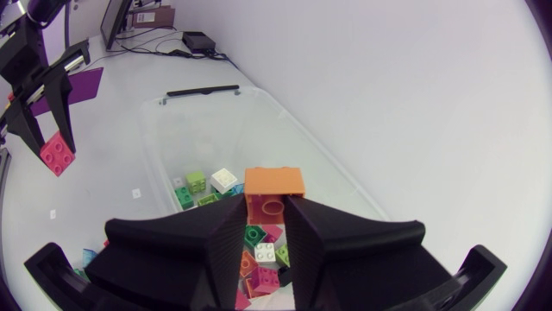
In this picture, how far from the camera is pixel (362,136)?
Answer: 44.8 centimeters
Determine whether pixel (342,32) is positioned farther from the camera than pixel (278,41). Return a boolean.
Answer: false
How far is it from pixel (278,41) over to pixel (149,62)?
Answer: 51.2 centimeters
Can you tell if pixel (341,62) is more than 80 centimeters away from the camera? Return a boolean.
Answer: false
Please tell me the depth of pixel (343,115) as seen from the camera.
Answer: 47.9 centimeters
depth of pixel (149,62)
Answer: 63.4 centimeters
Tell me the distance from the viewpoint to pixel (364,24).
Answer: 36.6 centimeters
